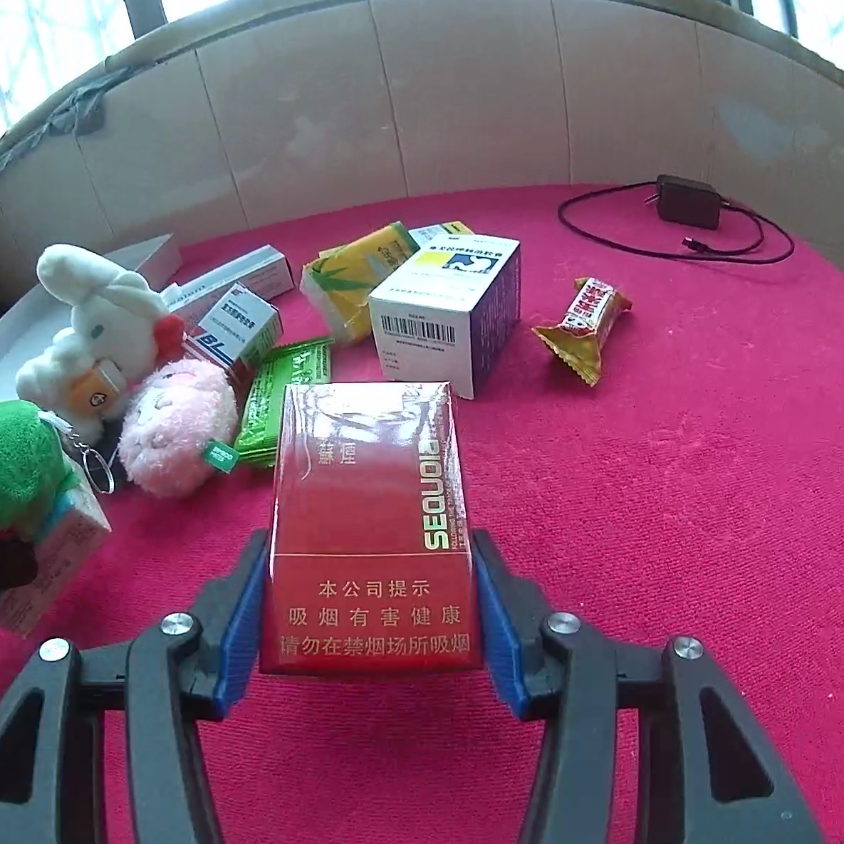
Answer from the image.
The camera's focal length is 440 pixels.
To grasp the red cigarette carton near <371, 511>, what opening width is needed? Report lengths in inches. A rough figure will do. ~2in
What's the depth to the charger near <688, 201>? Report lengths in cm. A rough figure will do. ~30cm
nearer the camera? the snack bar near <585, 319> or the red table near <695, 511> The red table
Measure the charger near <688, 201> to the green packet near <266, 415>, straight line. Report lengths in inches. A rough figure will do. ~17in
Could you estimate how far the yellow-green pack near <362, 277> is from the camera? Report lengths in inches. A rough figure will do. ~10in
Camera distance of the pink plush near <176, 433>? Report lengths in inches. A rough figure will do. ~7in
